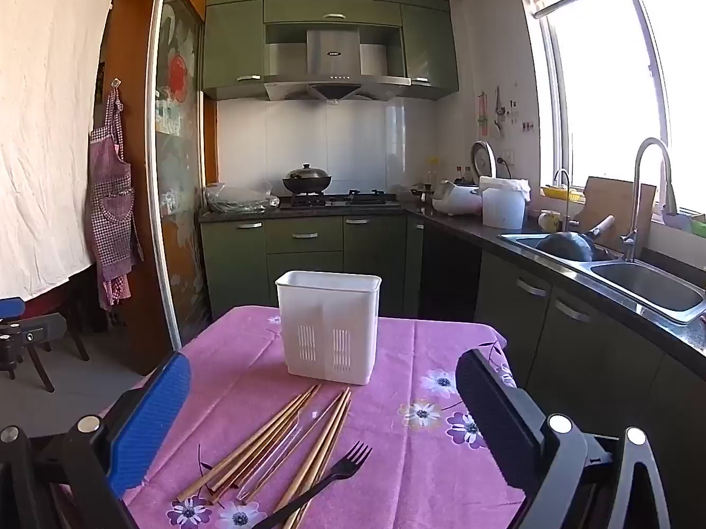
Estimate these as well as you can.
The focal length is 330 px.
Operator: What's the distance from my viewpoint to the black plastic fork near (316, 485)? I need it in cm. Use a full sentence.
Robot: Along the camera's viewing axis, the black plastic fork near (316, 485) is 29.2 centimeters out.
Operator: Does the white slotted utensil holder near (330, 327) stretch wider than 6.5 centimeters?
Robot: yes
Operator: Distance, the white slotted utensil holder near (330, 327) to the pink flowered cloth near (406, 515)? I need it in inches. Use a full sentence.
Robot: The distance separating the white slotted utensil holder near (330, 327) and the pink flowered cloth near (406, 515) is roughly 10.7 inches.
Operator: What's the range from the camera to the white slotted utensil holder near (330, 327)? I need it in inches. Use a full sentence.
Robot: The white slotted utensil holder near (330, 327) sits 17.7 inches from the camera.
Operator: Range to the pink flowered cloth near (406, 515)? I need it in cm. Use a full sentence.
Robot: The distance between the lens and the pink flowered cloth near (406, 515) is 24.6 centimeters.
